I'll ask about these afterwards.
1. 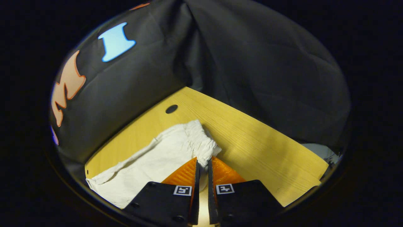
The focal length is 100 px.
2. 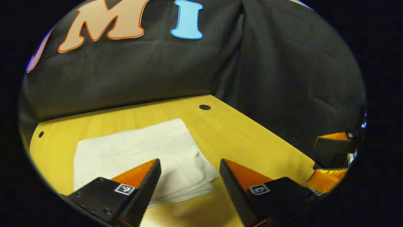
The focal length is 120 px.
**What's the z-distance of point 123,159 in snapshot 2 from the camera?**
About 201 mm.

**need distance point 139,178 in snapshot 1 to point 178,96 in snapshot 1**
That's roughly 436 mm.

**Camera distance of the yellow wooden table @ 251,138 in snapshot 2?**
The depth is 352 mm.

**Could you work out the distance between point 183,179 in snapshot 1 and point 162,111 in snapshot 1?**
Roughly 392 mm.

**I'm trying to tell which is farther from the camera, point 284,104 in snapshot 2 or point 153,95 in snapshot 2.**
The more distant is point 284,104 in snapshot 2.

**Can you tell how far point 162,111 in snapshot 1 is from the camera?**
Around 427 mm.

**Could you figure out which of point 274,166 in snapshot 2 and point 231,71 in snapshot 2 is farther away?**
Point 231,71 in snapshot 2 is farther.

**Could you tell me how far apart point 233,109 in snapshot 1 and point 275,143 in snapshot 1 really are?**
Around 169 mm, point to point.

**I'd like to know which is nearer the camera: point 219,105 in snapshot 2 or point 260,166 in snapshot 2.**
The closer one is point 260,166 in snapshot 2.

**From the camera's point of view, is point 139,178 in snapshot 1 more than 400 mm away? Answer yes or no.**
No

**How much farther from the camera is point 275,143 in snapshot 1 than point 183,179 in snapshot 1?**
By about 90 mm.

